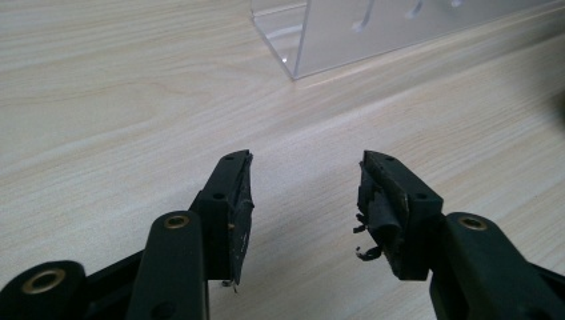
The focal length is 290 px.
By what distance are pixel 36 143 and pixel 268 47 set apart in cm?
14.0

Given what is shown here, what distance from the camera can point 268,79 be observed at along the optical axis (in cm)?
17.9

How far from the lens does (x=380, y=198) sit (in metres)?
0.09

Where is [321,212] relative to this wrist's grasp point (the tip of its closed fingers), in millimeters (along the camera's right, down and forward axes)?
(9, 18, 26)

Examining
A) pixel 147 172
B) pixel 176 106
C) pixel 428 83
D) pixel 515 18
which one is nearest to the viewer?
pixel 147 172

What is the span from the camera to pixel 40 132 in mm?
145

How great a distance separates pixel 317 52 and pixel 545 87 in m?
0.17

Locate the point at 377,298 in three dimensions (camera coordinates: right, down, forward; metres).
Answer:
(0.041, 0.059, 0.123)

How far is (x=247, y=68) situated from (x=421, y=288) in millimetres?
152

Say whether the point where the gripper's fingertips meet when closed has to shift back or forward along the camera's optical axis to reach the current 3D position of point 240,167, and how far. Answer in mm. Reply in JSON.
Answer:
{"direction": "back", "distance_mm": 20}

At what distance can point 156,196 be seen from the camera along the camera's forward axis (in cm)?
13.6

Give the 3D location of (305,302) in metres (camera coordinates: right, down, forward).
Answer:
(0.010, 0.059, 0.120)

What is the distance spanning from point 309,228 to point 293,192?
0.02 m

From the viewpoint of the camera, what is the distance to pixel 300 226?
136 mm

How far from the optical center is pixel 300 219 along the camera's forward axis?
13.7cm

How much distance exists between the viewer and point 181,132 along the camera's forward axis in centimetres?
15.4

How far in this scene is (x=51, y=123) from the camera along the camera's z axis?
149 mm

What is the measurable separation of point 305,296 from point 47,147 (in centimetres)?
14.3

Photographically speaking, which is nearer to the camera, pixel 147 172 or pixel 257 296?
pixel 257 296

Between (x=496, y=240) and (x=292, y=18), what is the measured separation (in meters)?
0.20

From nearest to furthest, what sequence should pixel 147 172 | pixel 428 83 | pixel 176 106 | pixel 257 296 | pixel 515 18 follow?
1. pixel 257 296
2. pixel 147 172
3. pixel 176 106
4. pixel 428 83
5. pixel 515 18

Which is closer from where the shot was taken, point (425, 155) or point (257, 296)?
point (257, 296)

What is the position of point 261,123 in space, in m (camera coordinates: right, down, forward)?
(-0.012, -0.021, 0.162)

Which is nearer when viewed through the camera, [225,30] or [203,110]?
[203,110]

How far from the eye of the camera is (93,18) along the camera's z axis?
0.624ft

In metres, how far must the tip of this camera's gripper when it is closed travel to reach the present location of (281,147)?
0.05

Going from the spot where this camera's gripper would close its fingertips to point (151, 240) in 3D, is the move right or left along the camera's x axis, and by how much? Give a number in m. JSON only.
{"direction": "left", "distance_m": 0.039}
